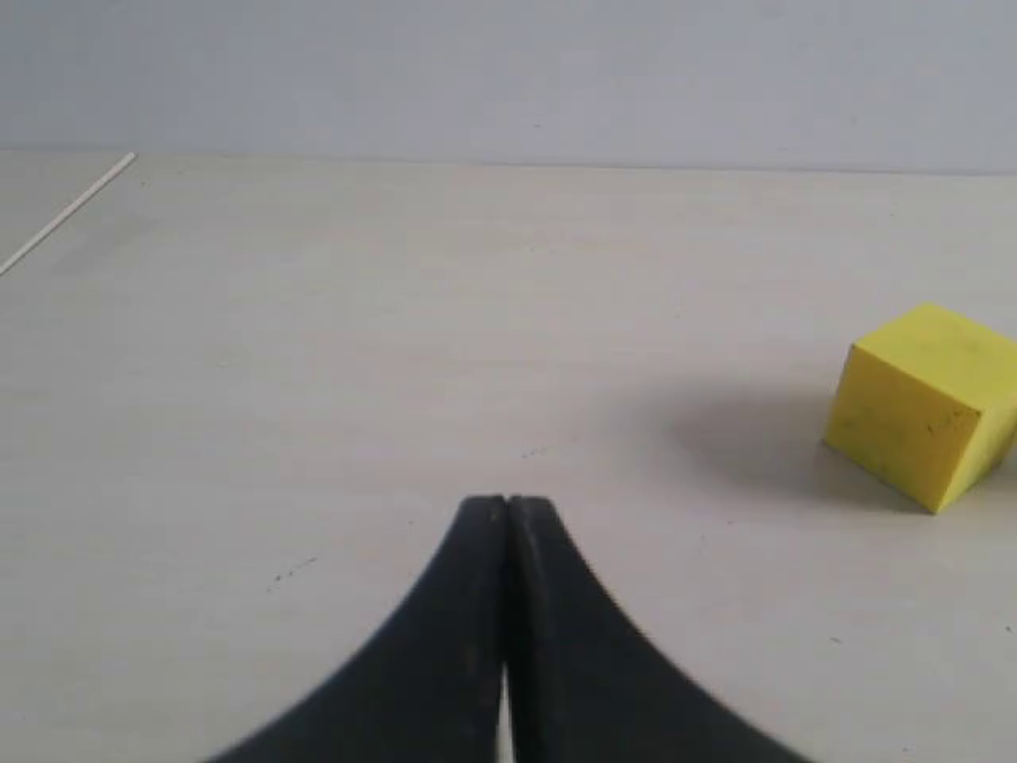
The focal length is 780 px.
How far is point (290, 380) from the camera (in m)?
0.43
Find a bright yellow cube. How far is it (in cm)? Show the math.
Position in the image: (925, 406)
Edges: (879, 479), (979, 325)
Size in the image = sqrt((979 - 879)^2 + (479 - 325)^2) = 184 px
True size ≈ 8.4 cm
Distance from the camera = focal length * true size / size in the image = 780 * 8.4 / 184 = 35.6 cm
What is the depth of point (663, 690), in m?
0.07
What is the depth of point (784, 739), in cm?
26.9
